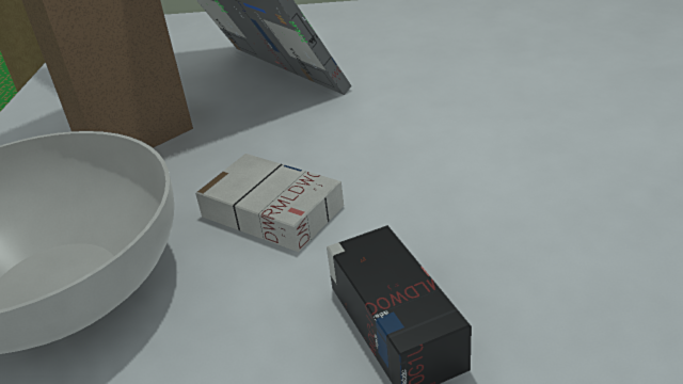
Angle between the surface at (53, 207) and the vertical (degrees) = 53
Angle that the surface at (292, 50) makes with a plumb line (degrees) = 28
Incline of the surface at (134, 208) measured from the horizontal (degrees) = 42
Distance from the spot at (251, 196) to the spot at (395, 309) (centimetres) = 14.3
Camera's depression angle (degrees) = 36
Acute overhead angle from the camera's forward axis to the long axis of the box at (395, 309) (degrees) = 20
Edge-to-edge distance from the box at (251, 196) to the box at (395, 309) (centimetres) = 3.9
